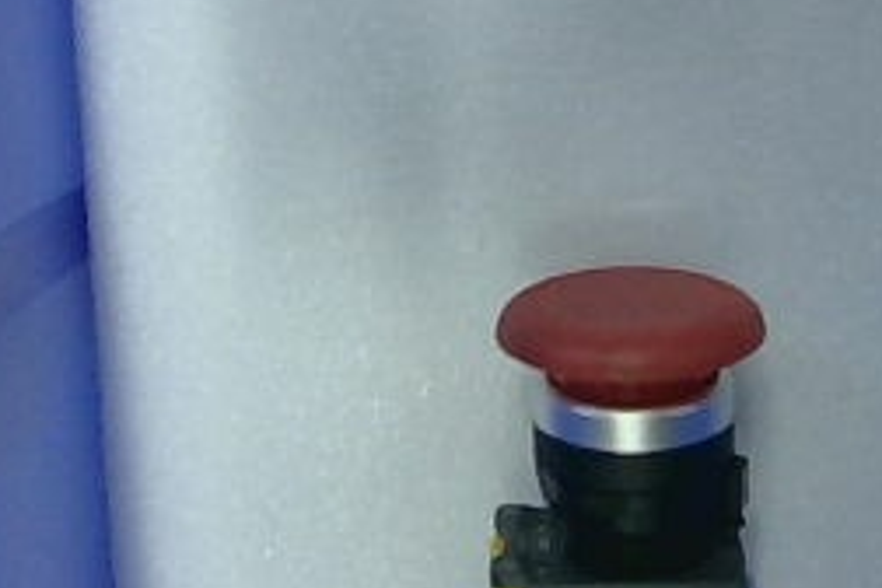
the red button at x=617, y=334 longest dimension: 3.7 cm
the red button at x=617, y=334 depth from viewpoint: 22.1 cm
